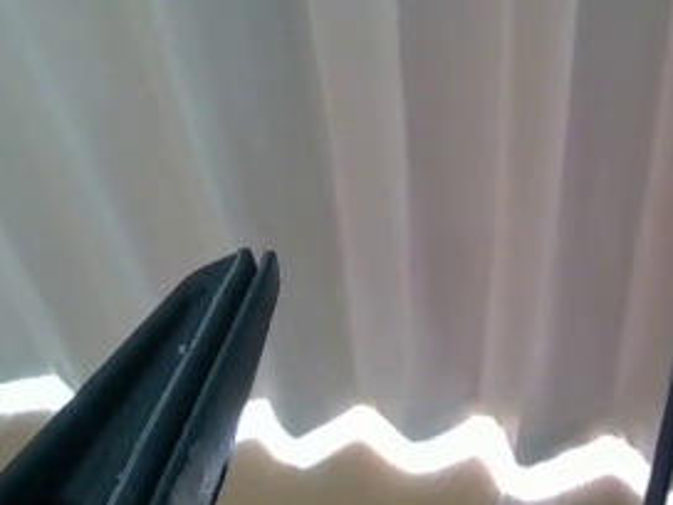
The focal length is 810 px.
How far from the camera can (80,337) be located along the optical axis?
1.273m

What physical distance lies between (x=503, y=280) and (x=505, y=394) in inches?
7.98

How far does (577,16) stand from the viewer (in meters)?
0.732

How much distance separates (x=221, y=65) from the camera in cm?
90.4

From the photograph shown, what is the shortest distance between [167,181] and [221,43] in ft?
0.719

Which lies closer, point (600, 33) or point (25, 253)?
point (600, 33)

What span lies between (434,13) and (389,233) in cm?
28.0

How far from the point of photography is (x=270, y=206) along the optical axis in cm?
101.2

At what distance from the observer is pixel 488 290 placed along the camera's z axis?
1.023m

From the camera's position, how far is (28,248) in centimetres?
117.4

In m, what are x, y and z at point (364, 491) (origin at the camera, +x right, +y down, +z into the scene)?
(0.041, 0.344, 1.153)

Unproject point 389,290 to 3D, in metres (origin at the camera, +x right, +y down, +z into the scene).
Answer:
(0.070, 0.049, 1.044)

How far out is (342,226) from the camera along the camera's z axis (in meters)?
1.022

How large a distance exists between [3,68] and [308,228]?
37.8 centimetres

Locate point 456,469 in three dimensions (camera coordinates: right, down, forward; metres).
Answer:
(0.175, 0.319, 1.158)

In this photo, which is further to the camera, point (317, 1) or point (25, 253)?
point (25, 253)

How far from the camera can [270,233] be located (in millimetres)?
1036

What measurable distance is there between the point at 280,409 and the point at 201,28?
1.915ft

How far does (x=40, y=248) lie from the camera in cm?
117.3

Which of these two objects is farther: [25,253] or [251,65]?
[25,253]

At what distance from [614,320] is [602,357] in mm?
64
